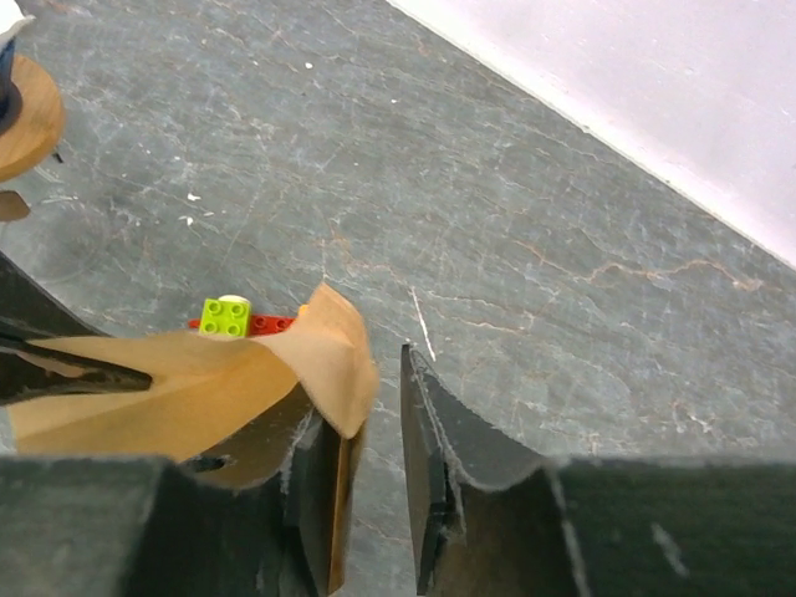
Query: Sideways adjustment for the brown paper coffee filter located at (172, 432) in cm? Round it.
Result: 7 to the left
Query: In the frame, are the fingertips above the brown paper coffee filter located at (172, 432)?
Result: yes
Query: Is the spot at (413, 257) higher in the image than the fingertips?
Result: yes
